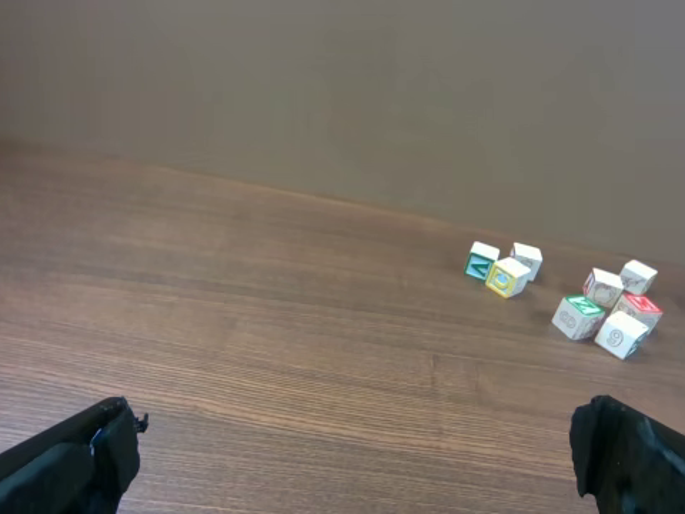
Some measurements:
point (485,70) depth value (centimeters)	54
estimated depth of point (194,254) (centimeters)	46
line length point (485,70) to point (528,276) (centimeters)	25
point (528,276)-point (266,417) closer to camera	point (266,417)
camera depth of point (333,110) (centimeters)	57
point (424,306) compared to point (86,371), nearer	point (86,371)
